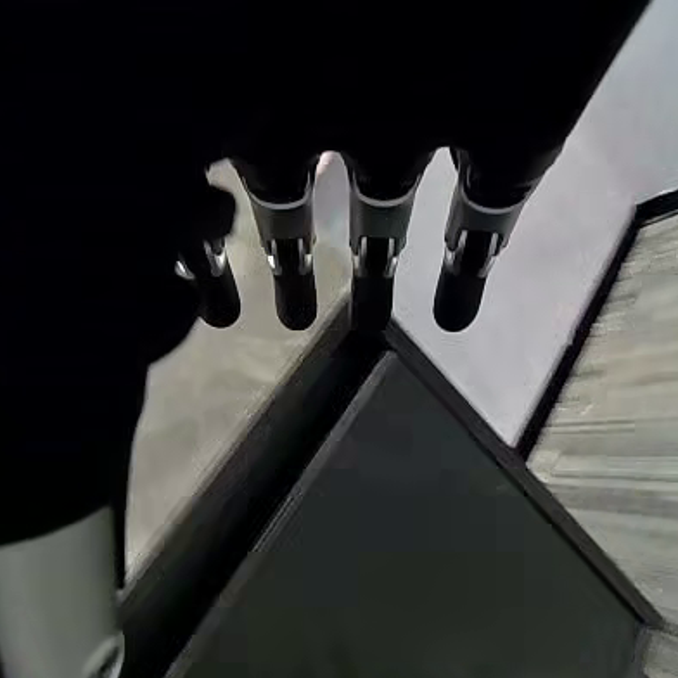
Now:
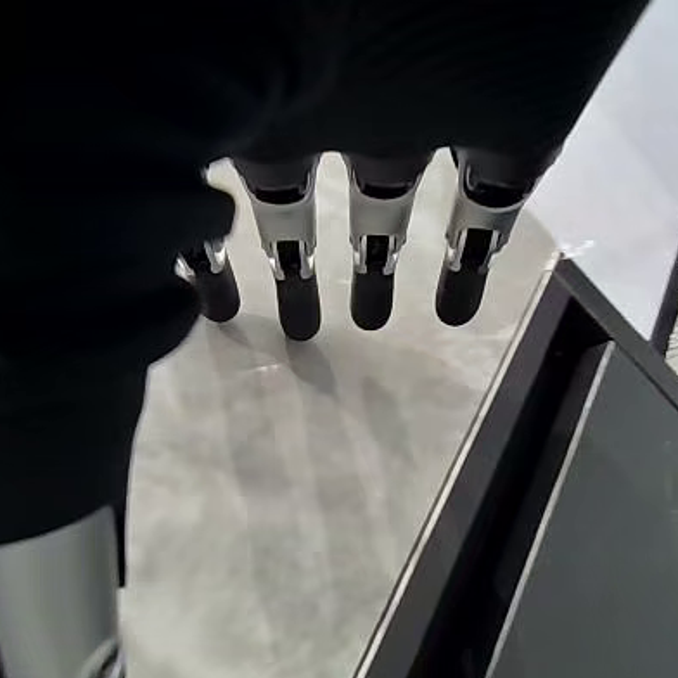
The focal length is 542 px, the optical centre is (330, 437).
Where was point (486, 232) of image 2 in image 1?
on the gripper
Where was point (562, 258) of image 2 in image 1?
hidden
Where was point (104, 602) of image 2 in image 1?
on the gripper
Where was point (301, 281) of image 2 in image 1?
on the gripper
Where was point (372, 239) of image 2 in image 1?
on the gripper
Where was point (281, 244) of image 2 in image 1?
on the gripper
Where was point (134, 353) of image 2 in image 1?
on the gripper
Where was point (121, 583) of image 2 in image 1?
on the gripper
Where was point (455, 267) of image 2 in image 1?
on the gripper
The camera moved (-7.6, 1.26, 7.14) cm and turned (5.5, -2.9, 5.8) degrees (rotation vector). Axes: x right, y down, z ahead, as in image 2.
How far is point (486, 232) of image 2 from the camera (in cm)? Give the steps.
Same point in image 1: it moves with the camera, so can't triangulate
Depth ~ 13.5 cm
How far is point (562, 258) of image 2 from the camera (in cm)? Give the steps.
Same point in image 1: hidden, so can't triangulate
Depth ~ 28.3 cm
